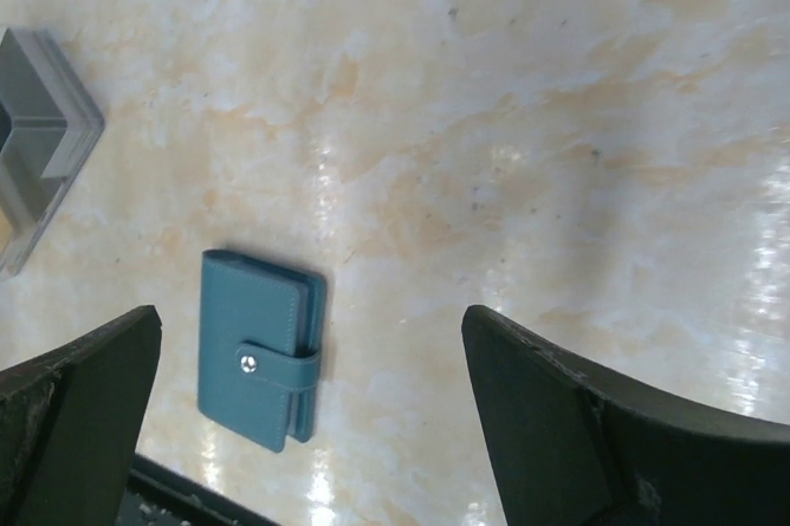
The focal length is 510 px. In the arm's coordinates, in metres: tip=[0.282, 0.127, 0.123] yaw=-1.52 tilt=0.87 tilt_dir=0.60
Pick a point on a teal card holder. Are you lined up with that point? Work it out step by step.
Teal card holder: pixel (263, 300)
Going straight down, the gripper lands at: (436, 257)
Error right in the image: about -0.092 m
Error up in the image: about -0.030 m
Image right, in the arm's axes = (cos(yaw), sin(yaw)) = (cos(-1.52), sin(-1.52)) = (0.051, -0.999)
Image up, in the arm's axes = (-sin(yaw), cos(yaw)) = (0.999, 0.051)
Move = error right * image right + error up * image up = -0.092 * (0.051, -0.999) + (-0.030) * (0.999, 0.051) = (-0.035, 0.090) m
New position = tip + move = (0.282, 0.127) + (-0.035, 0.090) = (0.247, 0.217) m
Length of the move = sqrt((-0.035)^2 + 0.090^2) = 0.097 m
Lined up (within 0.02 m)? 0.097 >= 0.02, so no
